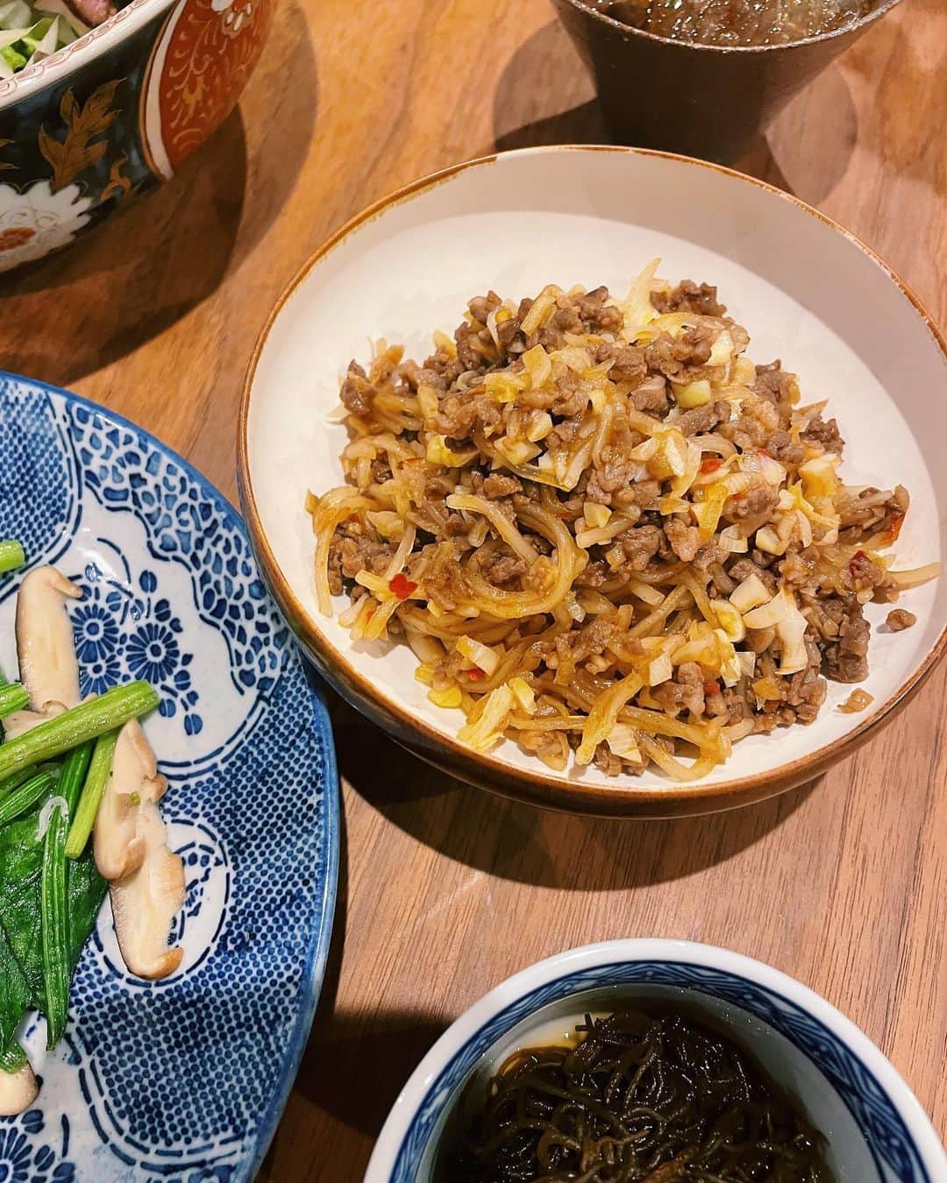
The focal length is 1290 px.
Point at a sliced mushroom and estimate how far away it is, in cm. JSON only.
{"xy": [149, 901], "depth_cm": 30.6}
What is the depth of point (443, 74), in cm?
42.7
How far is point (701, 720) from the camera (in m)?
0.307
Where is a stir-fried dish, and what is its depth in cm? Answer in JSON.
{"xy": [605, 530], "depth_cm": 30.5}
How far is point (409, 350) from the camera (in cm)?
36.2
